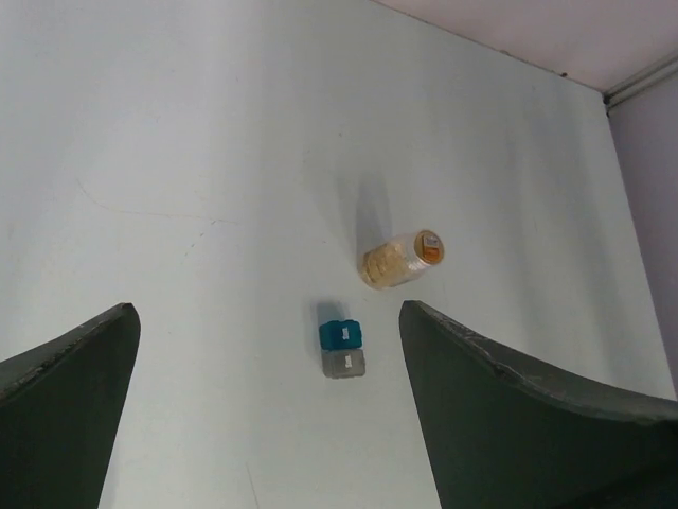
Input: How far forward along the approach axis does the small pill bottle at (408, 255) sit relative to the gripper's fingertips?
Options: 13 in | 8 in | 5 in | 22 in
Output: 8 in
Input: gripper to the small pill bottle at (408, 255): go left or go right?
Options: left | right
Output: right
